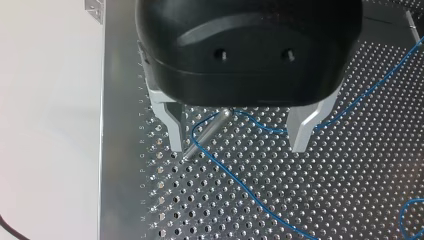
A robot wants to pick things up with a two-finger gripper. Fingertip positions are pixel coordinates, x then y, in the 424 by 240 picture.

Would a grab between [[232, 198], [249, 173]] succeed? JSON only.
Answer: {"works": true}

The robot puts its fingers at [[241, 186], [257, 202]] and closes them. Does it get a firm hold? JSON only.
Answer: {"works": false, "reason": "finger_hits_object"}

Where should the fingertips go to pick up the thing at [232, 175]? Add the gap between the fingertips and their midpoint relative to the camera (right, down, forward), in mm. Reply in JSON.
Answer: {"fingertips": [[225, 190], [242, 166]], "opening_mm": 46, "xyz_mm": [27, 70, 435]}

